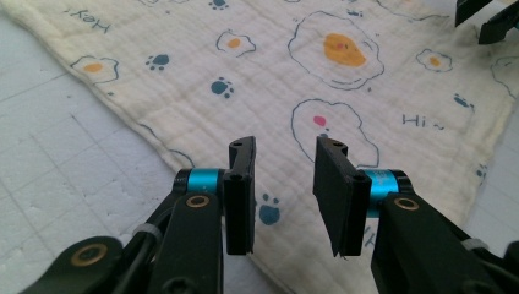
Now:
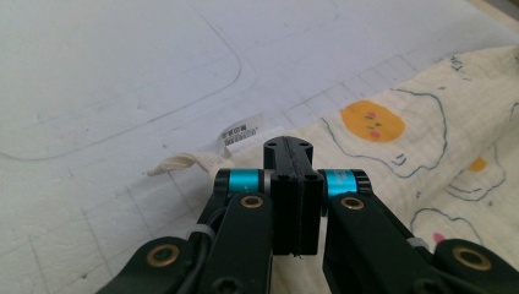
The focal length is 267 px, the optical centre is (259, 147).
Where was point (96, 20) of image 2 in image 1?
out of view
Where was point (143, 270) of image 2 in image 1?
on the gripper
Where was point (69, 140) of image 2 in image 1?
out of view
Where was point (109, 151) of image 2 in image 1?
[9, 106]
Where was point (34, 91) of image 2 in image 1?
out of view
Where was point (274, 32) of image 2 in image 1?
out of view
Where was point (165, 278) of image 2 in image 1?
on the gripper
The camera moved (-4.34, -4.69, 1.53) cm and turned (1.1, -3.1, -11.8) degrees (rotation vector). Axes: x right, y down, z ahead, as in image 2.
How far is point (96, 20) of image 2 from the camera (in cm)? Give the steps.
Same point in image 1: out of view, so can't triangulate
Depth ≈ 18.1 cm
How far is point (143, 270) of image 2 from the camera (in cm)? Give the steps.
Same point in image 1: it moves with the camera, so can't triangulate
Depth ≈ 5.1 cm
